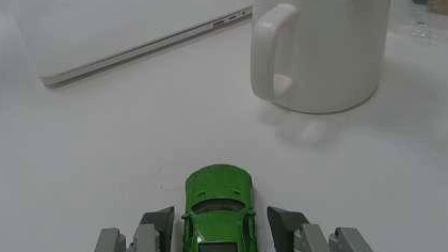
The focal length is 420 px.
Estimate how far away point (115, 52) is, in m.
0.342
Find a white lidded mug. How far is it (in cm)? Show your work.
Position in the image: (323, 21)
Edge pixels: (252, 15), (387, 20)
Apparent span = √((387 - 252)² + (20 - 15)²) = 135 px
Actual span ≈ 8.2 cm
Depth = focal length · actual span / apparent span = 420 · 8.2 / 135 = 25.5 cm
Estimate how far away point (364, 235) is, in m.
0.206
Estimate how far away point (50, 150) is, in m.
0.276
